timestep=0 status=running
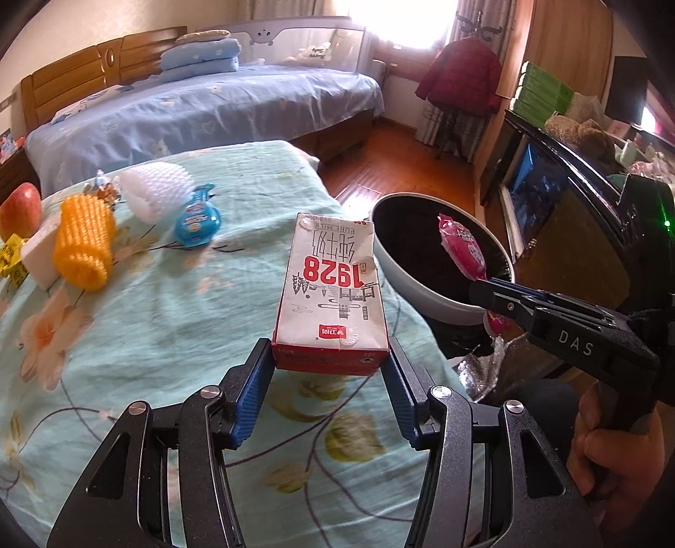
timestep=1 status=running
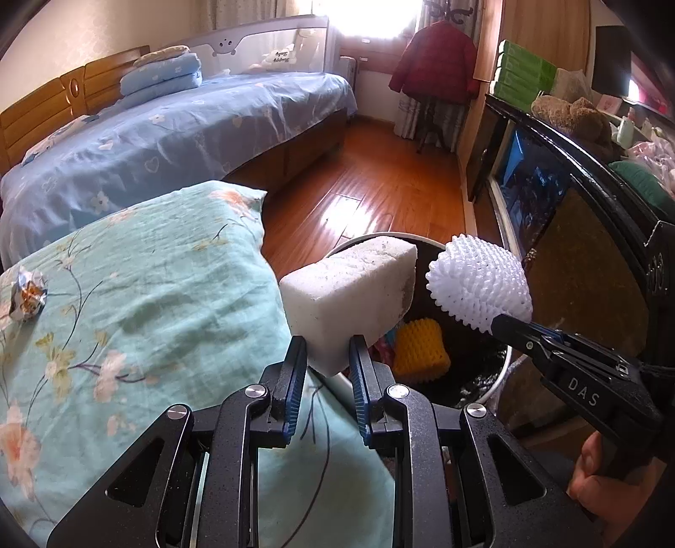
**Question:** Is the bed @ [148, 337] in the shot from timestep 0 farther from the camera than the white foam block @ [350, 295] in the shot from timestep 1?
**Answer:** Yes.

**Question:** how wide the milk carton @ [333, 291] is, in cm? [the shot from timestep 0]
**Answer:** 5

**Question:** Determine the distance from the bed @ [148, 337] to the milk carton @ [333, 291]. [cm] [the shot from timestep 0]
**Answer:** 13

